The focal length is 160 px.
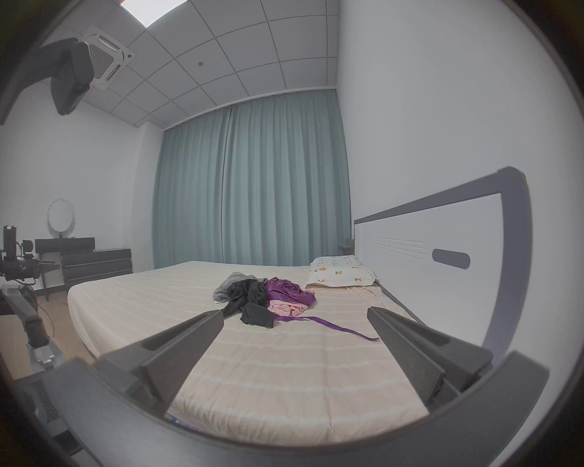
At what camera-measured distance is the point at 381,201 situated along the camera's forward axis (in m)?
0.873

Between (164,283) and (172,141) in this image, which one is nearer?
(164,283)

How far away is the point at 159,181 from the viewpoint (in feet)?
7.575

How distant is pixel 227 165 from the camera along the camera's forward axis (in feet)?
6.752

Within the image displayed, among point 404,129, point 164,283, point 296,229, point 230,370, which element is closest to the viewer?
point 230,370

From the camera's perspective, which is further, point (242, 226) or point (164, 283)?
point (242, 226)

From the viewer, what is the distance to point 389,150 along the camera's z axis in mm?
688

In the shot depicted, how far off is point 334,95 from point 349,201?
1.652 meters

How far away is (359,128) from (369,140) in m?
0.321

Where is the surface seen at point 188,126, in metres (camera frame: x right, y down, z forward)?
(-1.892, -1.979, 2.217)

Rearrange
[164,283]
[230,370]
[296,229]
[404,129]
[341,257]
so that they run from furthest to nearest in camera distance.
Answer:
[296,229] → [341,257] → [164,283] → [404,129] → [230,370]

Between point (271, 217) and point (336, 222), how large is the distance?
80.9 centimetres

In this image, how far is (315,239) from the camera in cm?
190.8

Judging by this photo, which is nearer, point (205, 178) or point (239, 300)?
point (239, 300)

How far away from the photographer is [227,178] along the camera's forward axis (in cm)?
206.0

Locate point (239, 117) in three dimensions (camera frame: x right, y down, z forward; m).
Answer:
(-0.802, -1.808, 2.041)

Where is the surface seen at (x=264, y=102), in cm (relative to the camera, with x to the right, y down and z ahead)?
(-42.2, -203.2, 198.0)

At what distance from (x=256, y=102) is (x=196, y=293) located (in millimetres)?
2696

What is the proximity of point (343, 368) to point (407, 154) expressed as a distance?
800 mm

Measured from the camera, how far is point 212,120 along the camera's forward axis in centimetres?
212.5

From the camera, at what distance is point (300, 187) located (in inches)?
75.08

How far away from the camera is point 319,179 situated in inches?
74.05

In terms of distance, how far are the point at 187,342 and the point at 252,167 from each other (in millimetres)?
2217
